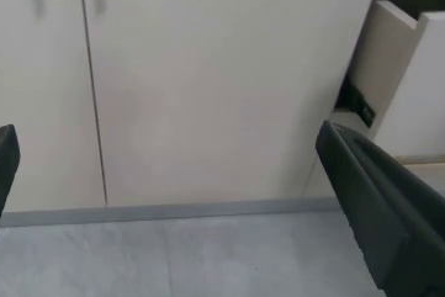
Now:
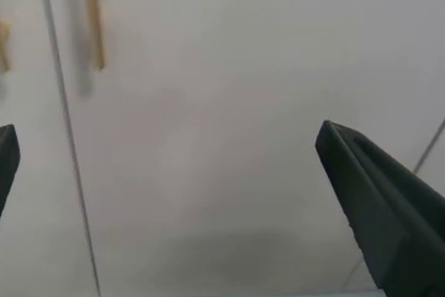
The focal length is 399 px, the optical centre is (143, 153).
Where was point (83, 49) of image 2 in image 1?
out of view
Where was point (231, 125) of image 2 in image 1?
[201, 37]
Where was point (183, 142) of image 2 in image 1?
[167, 51]
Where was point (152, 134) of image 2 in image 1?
[146, 44]
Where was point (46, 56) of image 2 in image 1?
out of view
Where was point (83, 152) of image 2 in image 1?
[97, 57]
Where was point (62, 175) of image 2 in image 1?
[81, 77]
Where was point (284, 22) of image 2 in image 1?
out of view
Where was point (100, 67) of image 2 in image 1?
out of view
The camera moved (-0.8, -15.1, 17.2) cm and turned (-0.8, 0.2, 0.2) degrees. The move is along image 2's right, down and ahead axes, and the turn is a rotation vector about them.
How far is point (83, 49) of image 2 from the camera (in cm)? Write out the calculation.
In image 1: out of view, so can't triangulate
Estimated depth ≈ 34.2 cm
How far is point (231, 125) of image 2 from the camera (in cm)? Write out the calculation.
In image 1: (201, 37)
Lens distortion: small
Without the rotation = (201, 37) rotated by (0.8, -0.2, -0.2) degrees = (199, 31)
Disparity in y = 31 − 125 = -94 px
Pixels from centre = 31 − 153 = -122 px
Depth = (focal length × move down − pixels from centre × move ahead) / disparity = (399 × (-15.1) − (-122) × 17.2) / (-94) = (-6024.9 − (-2098.4)) / (-94) = -3926.5 / (-94) = 41.8 cm
